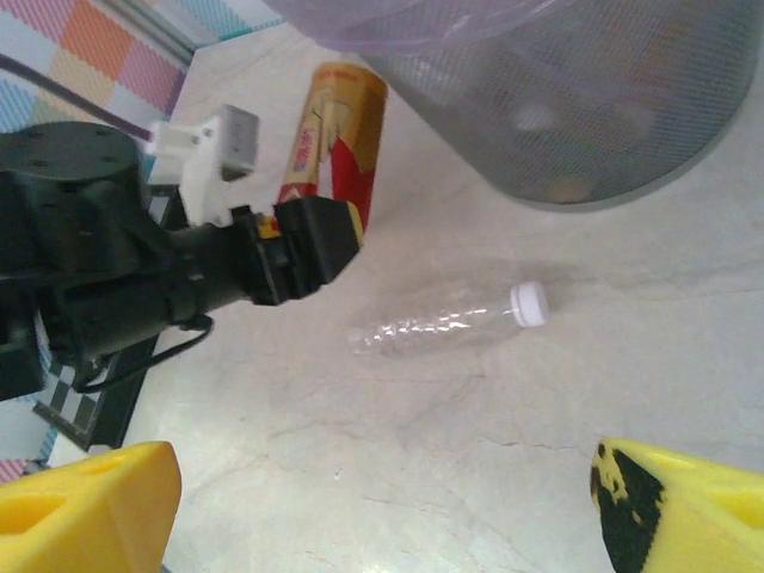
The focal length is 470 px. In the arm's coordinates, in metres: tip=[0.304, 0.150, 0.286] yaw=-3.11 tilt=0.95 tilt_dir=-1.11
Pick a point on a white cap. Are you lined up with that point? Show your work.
White cap: pixel (529, 299)
Going straight down, the gripper lands at: (589, 468)
Offset right in the picture ≈ -0.015 m
Offset up in the picture ≈ 0.109 m
Picture right, in the arm's axes = (cos(yaw), sin(yaw)) = (cos(-3.11), sin(-3.11)) = (-1.000, -0.032)
Picture up, in the arm's axes = (-sin(yaw), cos(yaw)) = (0.032, -1.000)
Move = offset right · picture right + offset up · picture up = -0.015 · (-1.000, -0.032) + 0.109 · (0.032, -1.000) = (0.018, -0.109) m
Goal = tip + move = (0.304, 0.150) + (0.018, -0.109) = (0.322, 0.041) m
Distance to move = √(0.018² + (-0.109)²) = 0.110 m
Lined up (within 0.02 m)? 0.110 ≥ 0.02, so no
